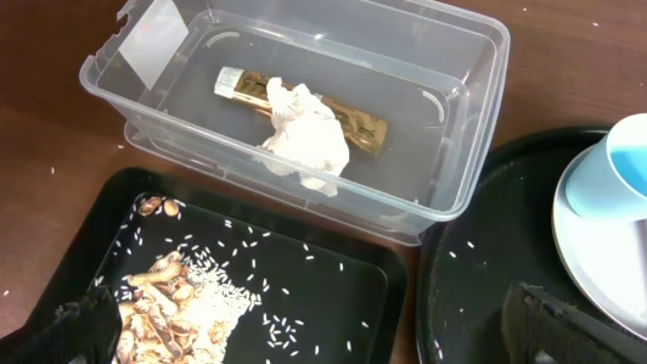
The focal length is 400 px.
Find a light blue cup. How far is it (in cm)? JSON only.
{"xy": [634, 163], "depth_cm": 32.5}
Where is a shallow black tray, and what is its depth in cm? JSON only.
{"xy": [336, 298], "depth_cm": 33.7}
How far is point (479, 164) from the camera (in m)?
0.276
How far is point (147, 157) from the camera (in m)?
0.396
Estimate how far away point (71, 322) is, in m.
0.077
